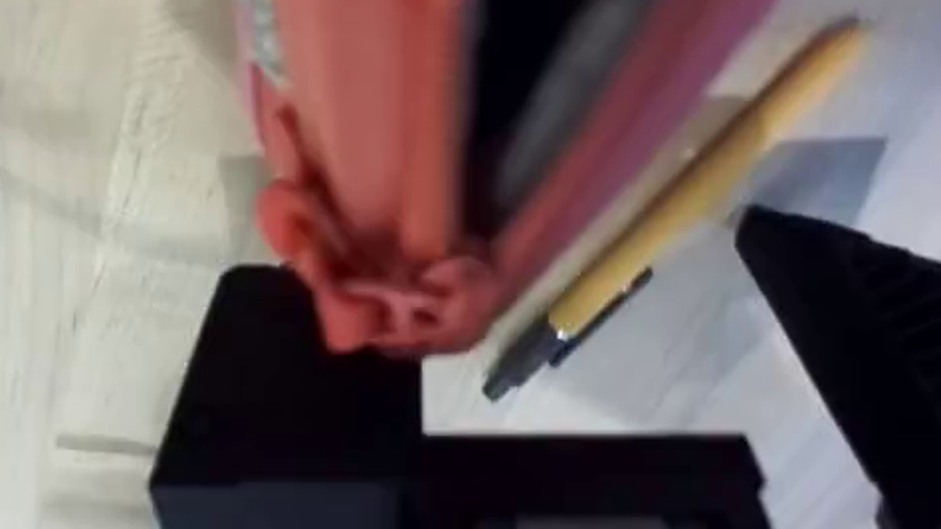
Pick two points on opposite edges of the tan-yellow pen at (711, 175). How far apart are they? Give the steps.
Actual span ≈ 14.7 cm
Edges: (489, 398), (860, 26)
Apparent span = sqrt((860 - 489)^2 + (398 - 26)^2) = 525 px
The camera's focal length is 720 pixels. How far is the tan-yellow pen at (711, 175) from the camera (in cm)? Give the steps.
Distance = focal length * actual span / apparent span = 720 * 14.7 / 525 = 20.2 cm
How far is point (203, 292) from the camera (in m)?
0.210
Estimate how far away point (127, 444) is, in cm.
23.7
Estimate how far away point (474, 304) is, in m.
0.100
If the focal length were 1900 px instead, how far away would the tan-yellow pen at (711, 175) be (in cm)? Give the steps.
Distance = focal length * actual span / apparent span = 1900 * 14.7 / 525 = 53.2 cm
